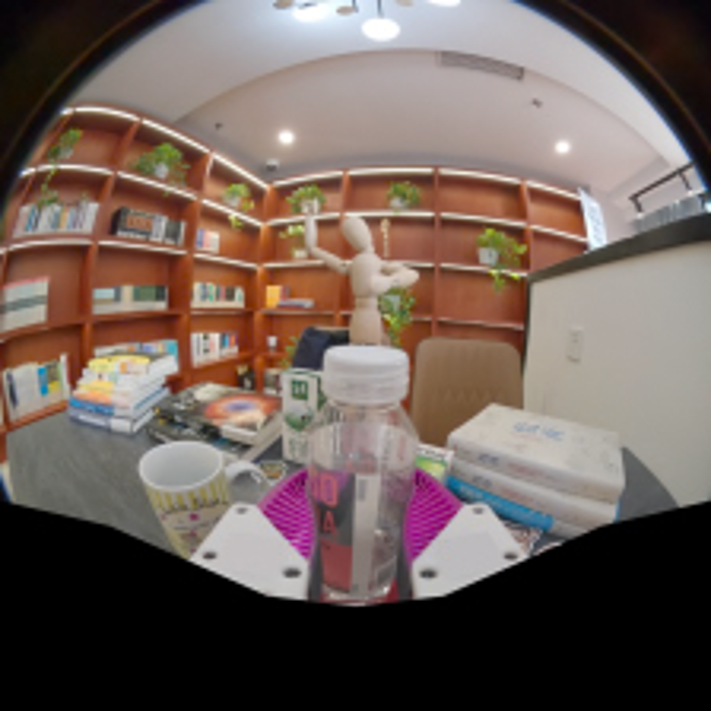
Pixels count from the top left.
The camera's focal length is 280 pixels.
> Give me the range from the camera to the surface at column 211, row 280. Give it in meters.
About 2.02 meters.
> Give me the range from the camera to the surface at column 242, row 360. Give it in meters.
About 2.61 meters.
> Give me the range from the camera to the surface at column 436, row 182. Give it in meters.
About 1.87 meters.
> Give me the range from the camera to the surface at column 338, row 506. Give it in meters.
About 0.10 meters.
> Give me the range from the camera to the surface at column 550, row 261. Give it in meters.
About 1.83 meters.
